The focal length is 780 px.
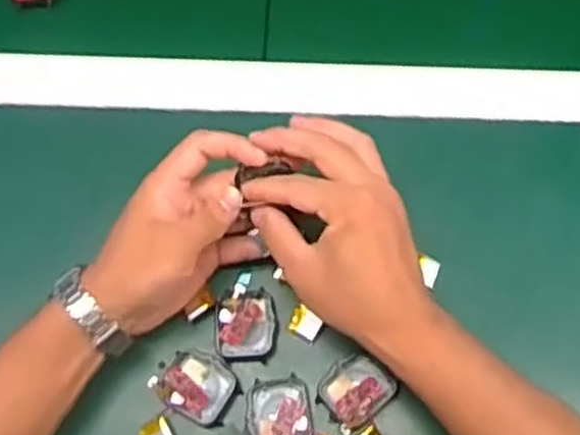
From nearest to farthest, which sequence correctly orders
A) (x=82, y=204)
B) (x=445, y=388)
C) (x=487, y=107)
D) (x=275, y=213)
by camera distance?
(x=445, y=388)
(x=275, y=213)
(x=487, y=107)
(x=82, y=204)

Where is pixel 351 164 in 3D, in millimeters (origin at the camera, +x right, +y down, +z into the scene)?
(36, -31, 454)

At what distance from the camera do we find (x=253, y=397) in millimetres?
484

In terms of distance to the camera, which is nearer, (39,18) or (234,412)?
(234,412)

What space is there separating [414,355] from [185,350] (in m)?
0.15

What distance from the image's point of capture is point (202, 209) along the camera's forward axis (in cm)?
48.1

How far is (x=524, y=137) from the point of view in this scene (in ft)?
1.77

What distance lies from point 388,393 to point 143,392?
15.2 centimetres

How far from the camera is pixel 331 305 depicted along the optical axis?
0.43 m

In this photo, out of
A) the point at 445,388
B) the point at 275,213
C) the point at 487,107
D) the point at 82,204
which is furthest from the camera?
the point at 82,204

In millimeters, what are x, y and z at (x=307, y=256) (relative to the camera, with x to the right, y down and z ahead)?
(10, 22, 435)

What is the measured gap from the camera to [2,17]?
596 mm

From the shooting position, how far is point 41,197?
61.9cm

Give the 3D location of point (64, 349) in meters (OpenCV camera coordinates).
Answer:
(-0.129, 0.076, 0.453)

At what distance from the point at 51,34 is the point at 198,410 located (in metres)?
0.30

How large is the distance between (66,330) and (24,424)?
5.7cm

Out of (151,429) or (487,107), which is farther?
(487,107)

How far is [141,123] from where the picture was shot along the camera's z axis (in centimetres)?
64.7

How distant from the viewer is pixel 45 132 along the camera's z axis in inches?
23.87

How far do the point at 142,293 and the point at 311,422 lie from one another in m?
0.13

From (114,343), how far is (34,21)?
27.1 cm

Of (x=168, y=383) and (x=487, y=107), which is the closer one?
(x=168, y=383)

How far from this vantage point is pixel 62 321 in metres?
0.45
